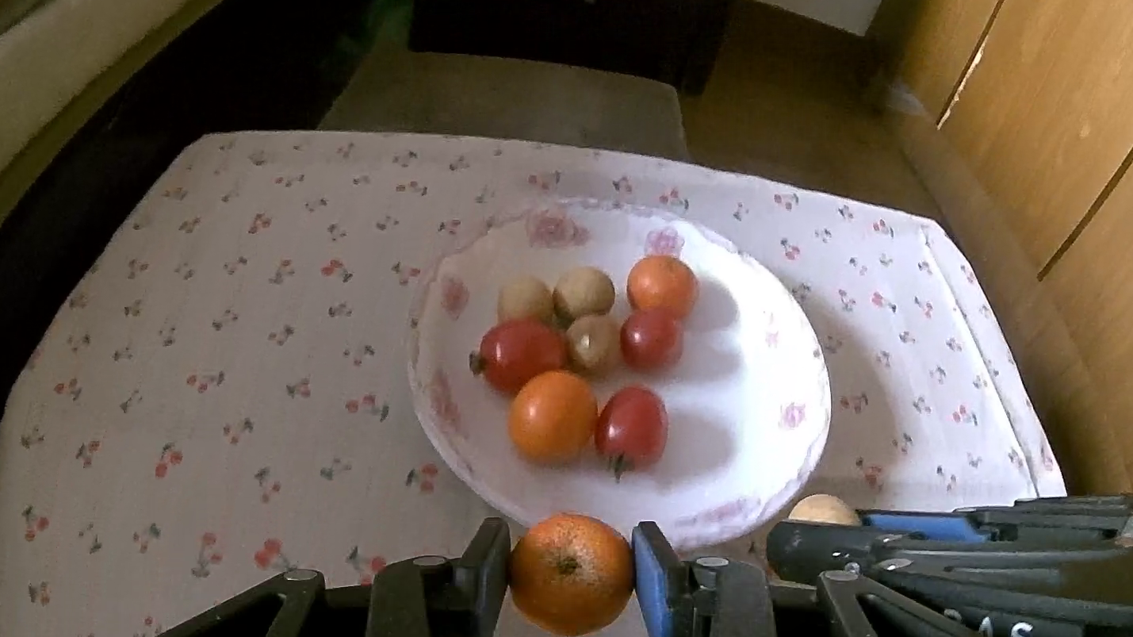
With only the camera's flash lighting them and equally reflective surfaces, which should I tell someone will look dimmer, the orange fruit seen at column 569, row 566 or the small orange seen at column 666, row 283?
A) the small orange
B) the orange fruit
=> A) the small orange
If a second camera were placed far out along the first camera's view direction, facing back at it, which object would it see as closer, the orange fruit seen at column 569, row 566 or the small orange seen at column 666, row 283?
A) the small orange
B) the orange fruit
=> A) the small orange
